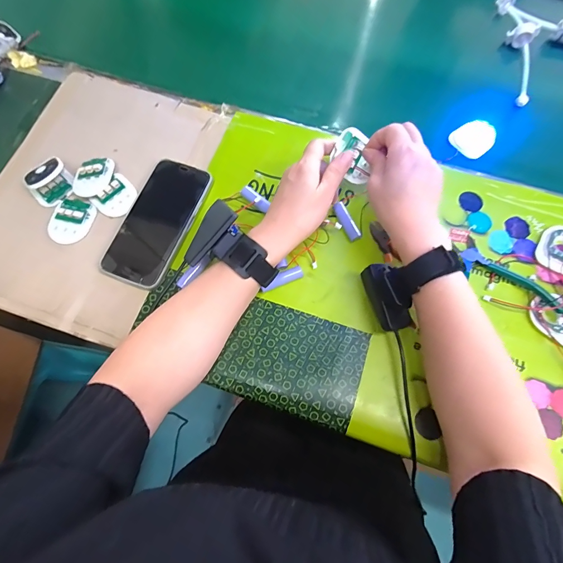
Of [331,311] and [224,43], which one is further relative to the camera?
[224,43]

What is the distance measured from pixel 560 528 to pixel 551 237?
308 mm

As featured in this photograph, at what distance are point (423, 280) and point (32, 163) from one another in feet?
1.628

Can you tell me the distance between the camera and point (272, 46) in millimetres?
981

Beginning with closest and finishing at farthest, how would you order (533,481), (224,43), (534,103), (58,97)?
(533,481) → (58,97) → (534,103) → (224,43)

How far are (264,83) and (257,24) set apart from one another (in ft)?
0.501

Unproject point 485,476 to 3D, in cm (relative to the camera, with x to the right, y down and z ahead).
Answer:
(15.1, 14.4, 25.6)

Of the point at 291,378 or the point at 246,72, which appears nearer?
the point at 291,378

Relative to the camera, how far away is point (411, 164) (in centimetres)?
32.2

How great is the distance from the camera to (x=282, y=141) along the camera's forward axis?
447mm

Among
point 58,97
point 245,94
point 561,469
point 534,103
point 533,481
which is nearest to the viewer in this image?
point 533,481

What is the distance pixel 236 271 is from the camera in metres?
0.330

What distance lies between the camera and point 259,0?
0.892 meters

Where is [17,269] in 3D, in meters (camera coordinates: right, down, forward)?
(-0.309, -0.014, 0.405)

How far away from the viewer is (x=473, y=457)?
281mm

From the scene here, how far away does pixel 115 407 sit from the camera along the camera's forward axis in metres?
0.294

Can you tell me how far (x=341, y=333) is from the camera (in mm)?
376

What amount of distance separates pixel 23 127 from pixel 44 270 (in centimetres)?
22.1

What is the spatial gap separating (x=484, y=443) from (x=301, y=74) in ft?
3.465

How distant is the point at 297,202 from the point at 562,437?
34.7 centimetres

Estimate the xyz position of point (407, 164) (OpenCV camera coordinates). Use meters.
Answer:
(0.117, -0.109, 0.321)

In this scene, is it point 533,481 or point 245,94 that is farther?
point 245,94

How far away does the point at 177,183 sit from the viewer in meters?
0.427
